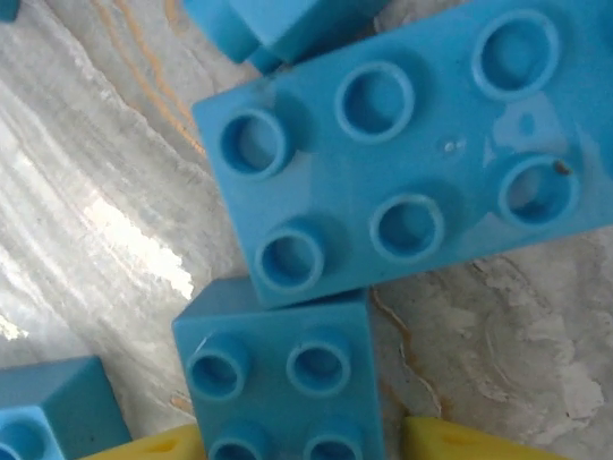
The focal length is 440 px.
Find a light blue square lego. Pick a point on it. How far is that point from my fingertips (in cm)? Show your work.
Where the fingertips would meet: pixel (307, 439), depth ≈ 9.3 cm
Light blue square lego: pixel (282, 380), depth ≈ 7.0 cm
Ahead = object depth - fingertip depth = 7.0 - 9.3 = -2.3 cm
Right of the fingertips ≈ -0.4 cm
Down from the fingertips ≈ -1.8 cm
Total distance = √(ahead² + right² + down²) = √((-2.3)² + (-0.4)² + (-1.8)²) = 2.9 cm
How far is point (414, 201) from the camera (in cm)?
5.6
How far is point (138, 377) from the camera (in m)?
0.098
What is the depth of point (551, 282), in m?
0.079
